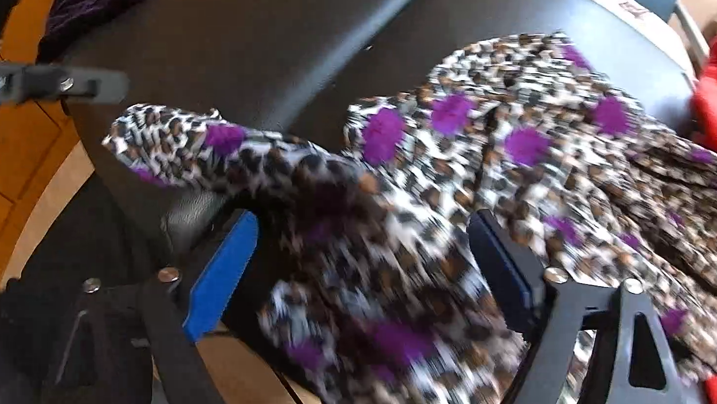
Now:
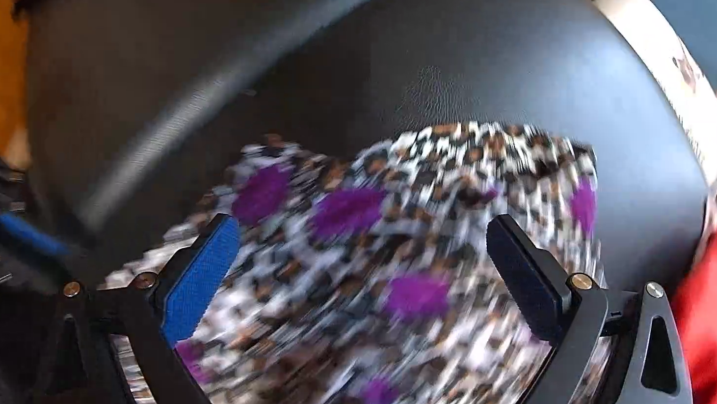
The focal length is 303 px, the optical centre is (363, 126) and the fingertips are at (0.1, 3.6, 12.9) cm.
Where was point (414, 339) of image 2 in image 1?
[549, 166]
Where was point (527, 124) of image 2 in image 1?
[514, 34]
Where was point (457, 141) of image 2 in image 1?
[480, 53]
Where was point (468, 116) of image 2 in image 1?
[479, 40]
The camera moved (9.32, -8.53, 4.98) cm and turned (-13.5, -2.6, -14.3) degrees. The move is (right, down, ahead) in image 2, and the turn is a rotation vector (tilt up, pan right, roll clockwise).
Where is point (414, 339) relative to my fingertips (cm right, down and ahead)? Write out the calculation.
In image 1: (549, 166)
Lens distortion: too large to triangulate
Estimated depth ≈ 10.5 cm
Right of the camera ≈ 2.2 cm
Down from the camera ≈ 9.1 cm
From the fingertips = (right, down, depth) − fingertips = (2.2, 9.1, 10.5) − (0.1, 3.6, 12.9) = (2.1, 5.5, -2.4) cm
Between the fingers? no
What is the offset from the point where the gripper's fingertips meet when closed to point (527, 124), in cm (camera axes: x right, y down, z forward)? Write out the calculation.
In image 1: (514, 34)
Lens distortion: too large to triangulate
Estimated depth ≈ 14.3 cm
Right of the camera ≈ 8.7 cm
Down from the camera ≈ -0.1 cm
From the fingertips = (right, down, depth) − fingertips = (8.7, -0.1, 14.3) − (0.1, 3.6, 12.9) = (8.6, -3.7, 1.4) cm
Between the fingers? no
